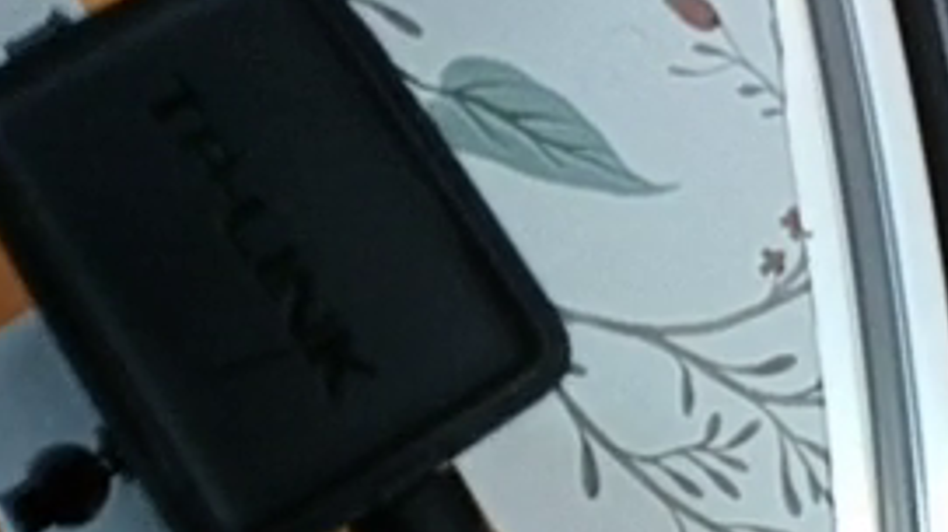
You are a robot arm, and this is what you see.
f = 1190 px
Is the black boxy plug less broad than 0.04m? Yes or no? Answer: yes
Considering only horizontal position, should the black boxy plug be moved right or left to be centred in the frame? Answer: right
